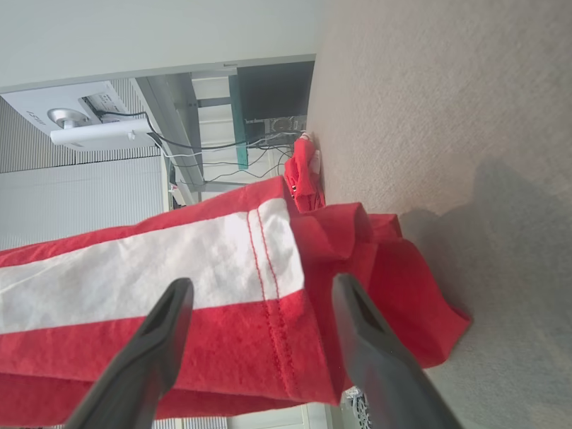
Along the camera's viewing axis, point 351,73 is 13 in out.
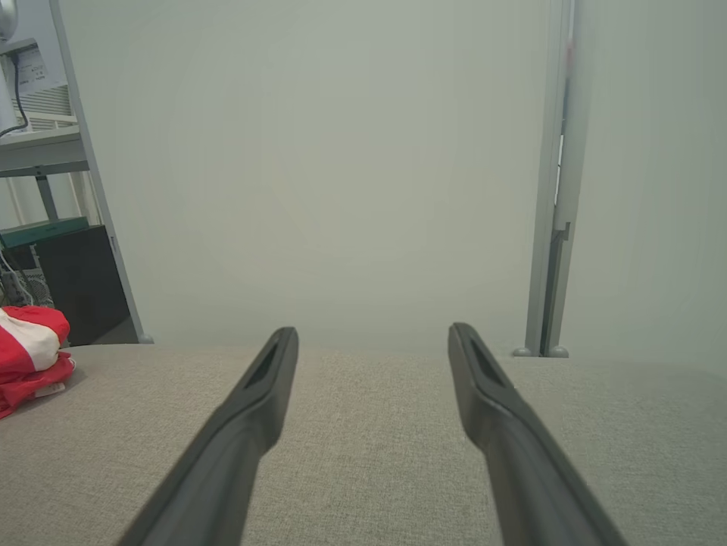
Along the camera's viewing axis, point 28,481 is 12 in out.
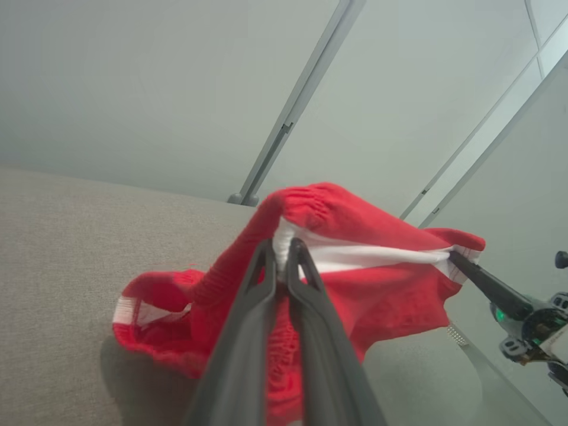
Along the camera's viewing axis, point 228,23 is 24 in out.
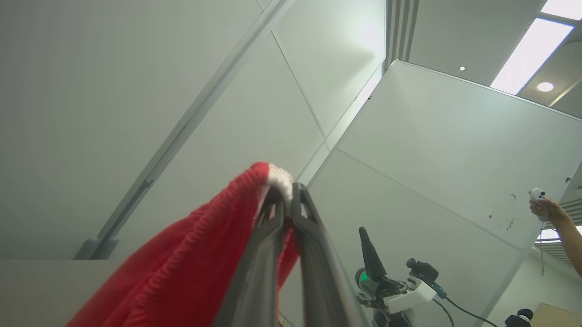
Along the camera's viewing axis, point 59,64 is 19 in out.
